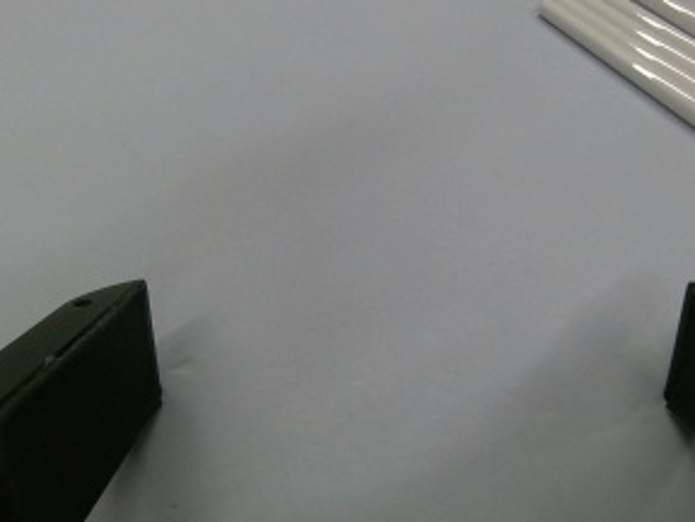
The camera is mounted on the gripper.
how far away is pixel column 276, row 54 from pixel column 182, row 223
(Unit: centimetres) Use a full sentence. The vector from pixel column 182, row 223 to pixel column 276, row 54 has a length of 5.2 cm.
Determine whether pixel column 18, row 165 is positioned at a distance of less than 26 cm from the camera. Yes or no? Yes
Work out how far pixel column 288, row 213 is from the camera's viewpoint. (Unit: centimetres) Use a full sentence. Relative to the camera, pixel column 288, row 213 sits at a depth of 11.4 cm.
